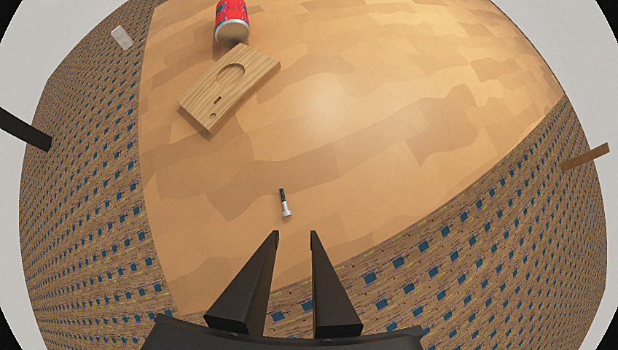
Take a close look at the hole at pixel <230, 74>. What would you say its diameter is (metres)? Around 0.051 m
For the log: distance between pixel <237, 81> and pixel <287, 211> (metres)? Around 0.218 m
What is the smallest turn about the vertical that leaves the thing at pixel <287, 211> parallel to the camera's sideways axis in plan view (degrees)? Around 75 deg
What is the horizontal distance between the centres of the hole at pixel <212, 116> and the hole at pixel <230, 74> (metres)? Around 0.081 m
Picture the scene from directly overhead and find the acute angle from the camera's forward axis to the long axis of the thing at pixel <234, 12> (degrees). Around 14 deg
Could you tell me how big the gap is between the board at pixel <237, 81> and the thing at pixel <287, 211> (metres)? Around 0.132 m
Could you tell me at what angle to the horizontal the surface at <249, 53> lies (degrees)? Around 0 deg
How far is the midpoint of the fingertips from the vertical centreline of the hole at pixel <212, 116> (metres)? Around 0.203 m
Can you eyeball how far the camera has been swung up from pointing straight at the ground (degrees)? Around 15 deg
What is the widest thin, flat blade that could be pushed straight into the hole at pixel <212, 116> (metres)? Around 0.011 m
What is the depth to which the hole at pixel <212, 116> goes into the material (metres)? Around 0.003 m
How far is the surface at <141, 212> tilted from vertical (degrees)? Around 90 deg
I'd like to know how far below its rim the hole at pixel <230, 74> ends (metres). Around 0.007 m
